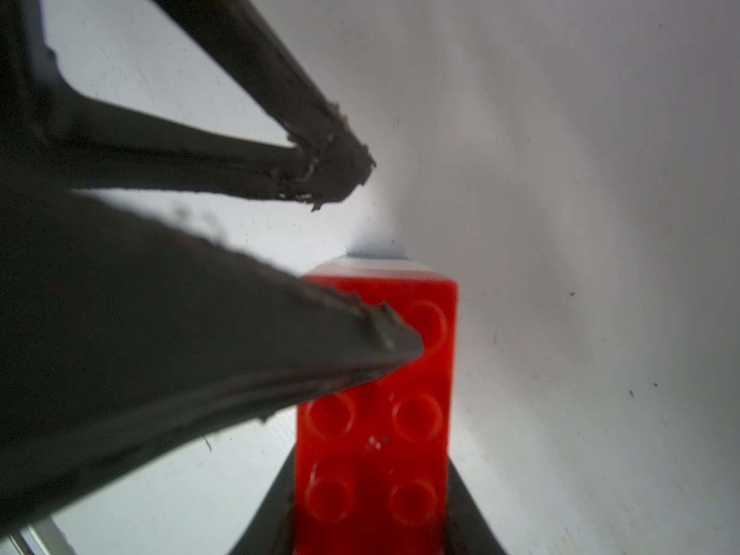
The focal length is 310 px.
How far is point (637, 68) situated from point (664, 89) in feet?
0.047

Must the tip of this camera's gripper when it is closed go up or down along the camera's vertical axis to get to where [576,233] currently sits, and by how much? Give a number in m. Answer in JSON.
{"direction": "up", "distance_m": 0.069}

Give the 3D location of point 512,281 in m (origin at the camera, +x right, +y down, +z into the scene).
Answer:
(0.068, 0.002, 0.151)

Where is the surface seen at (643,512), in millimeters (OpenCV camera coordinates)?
(136, 109, 158)

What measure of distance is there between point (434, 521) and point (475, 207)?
119 mm

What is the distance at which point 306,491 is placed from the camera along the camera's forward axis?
6.4 centimetres

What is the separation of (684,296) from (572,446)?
0.275 ft

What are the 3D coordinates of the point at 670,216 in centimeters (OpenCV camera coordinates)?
(13.6, -2.6, 14.4)

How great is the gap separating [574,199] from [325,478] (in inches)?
5.90

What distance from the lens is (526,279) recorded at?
15.0 cm

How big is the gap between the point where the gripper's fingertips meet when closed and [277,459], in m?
0.099

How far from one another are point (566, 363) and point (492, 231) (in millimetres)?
70

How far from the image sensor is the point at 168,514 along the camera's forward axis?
17.9cm

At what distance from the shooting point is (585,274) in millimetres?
148

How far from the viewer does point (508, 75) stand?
0.463 feet

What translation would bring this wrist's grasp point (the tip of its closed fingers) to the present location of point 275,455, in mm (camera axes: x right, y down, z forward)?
(-50, 41, 75)

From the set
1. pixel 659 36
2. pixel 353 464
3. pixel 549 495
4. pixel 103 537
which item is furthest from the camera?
pixel 103 537

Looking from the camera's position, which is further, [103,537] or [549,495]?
[103,537]

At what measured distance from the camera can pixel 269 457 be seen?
17.1 cm

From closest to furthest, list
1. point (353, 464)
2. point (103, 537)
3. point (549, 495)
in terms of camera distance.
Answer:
point (353, 464), point (549, 495), point (103, 537)

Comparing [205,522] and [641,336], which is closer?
[641,336]

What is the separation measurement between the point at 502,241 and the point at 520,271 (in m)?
0.016

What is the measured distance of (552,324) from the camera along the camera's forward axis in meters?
0.152

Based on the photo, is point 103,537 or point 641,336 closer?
point 641,336

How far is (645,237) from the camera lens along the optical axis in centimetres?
14.5

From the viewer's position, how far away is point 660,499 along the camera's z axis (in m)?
0.157

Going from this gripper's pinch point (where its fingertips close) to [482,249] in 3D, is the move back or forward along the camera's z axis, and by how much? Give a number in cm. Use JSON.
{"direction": "forward", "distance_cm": 5.4}
